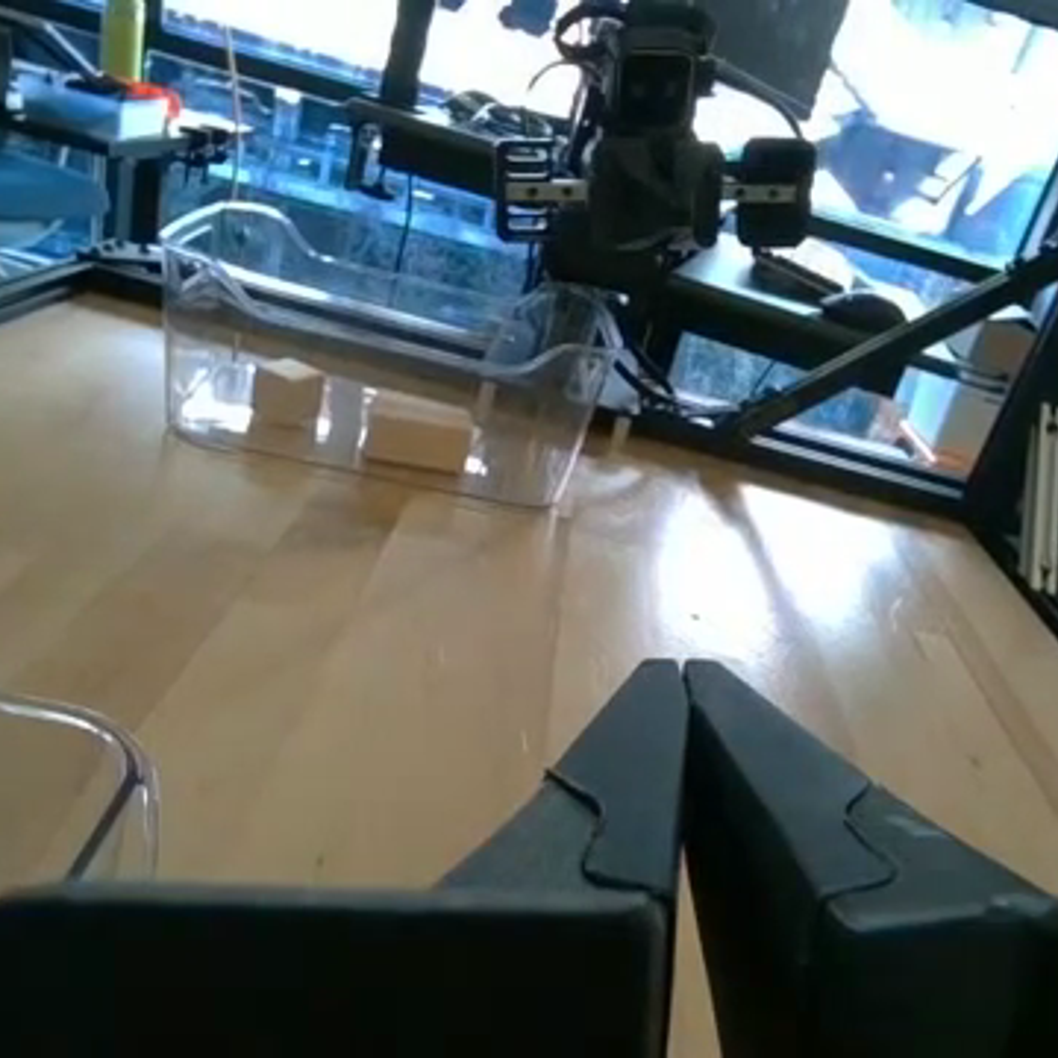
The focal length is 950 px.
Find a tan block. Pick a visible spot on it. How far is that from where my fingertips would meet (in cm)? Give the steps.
Where the fingertips would meet: at (682, 704), depth ≈ 11.0 cm
Tan block: at (418, 436), depth ≈ 56.0 cm
Ahead = object depth − fingertip depth = 56.0 − 11.0 = 45.0 cm
Right of the fingertips ≈ -11.3 cm
Down from the fingertips ≈ -7.9 cm
Straight-line distance = √(ahead² + right² + down²) = √(45.0² + (-11.3)² + (-7.9)²) = 47.1 cm
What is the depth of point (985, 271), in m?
3.52
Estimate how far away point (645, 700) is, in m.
0.09
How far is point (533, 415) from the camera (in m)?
0.55
